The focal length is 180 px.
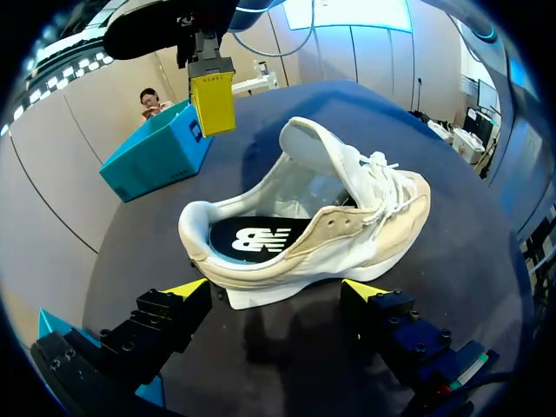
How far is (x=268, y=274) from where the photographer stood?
0.130m

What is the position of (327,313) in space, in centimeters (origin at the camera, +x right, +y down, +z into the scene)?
(5.3, 10.5, 16.8)

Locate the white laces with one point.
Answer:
[387, 186]

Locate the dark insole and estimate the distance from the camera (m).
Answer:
(253, 239), 0.165 m

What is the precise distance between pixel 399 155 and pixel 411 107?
239.6 cm

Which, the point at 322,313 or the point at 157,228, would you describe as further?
the point at 157,228

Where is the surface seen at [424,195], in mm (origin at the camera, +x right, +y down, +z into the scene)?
(162, -20, 152)

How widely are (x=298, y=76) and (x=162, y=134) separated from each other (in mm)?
2014

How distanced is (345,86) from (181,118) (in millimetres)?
724

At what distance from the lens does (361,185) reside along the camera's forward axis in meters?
0.120

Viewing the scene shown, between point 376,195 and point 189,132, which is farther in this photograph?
point 189,132

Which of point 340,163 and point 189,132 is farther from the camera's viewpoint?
point 189,132

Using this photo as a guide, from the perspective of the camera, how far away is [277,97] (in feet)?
2.182

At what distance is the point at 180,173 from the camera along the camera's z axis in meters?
0.386

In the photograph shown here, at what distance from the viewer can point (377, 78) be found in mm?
1474

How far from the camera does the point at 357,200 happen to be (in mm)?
118

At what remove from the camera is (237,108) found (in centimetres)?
68.7

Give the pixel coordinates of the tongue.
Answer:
(321, 143)

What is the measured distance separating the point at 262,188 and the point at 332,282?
0.414 ft

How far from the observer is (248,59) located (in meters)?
1.546
